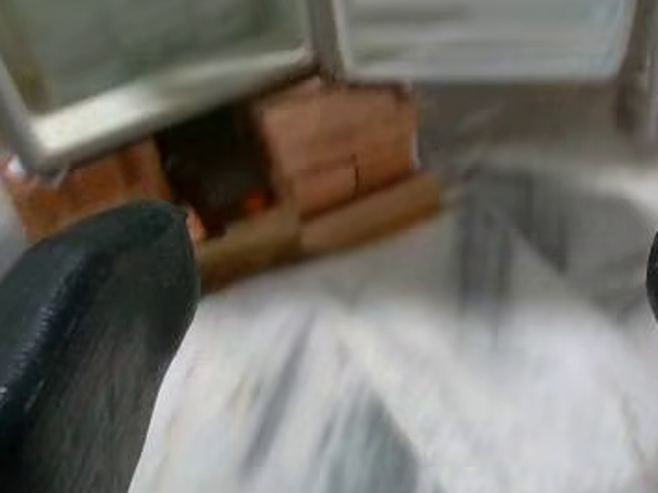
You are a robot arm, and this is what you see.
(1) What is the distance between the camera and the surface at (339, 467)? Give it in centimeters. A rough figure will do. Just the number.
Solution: 91
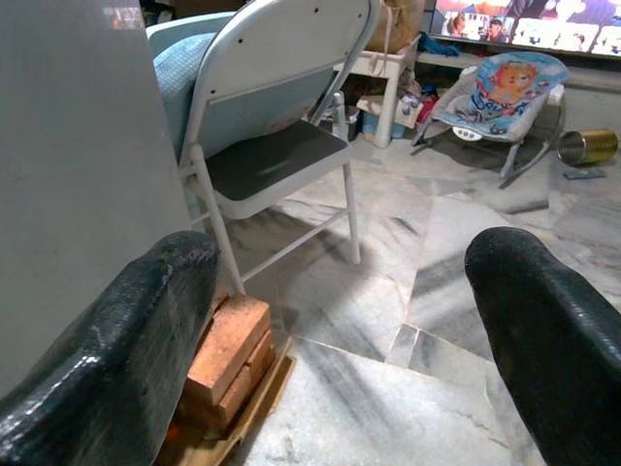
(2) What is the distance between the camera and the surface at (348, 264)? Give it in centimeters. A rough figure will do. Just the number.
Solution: 117
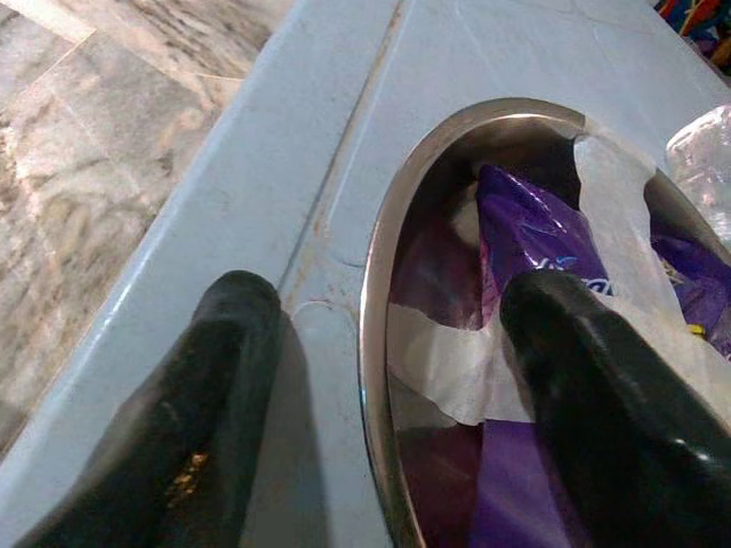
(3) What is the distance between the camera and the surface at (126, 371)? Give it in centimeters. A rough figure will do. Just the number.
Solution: 9
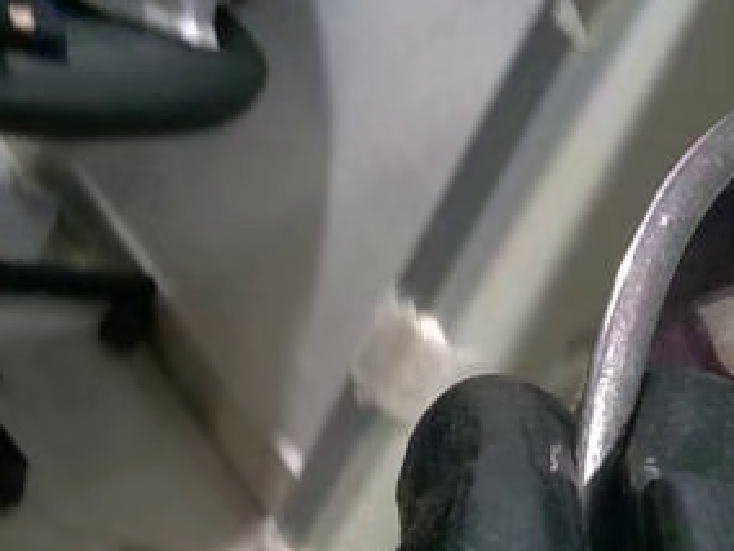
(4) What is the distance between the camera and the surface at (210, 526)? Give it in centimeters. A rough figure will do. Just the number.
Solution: 111
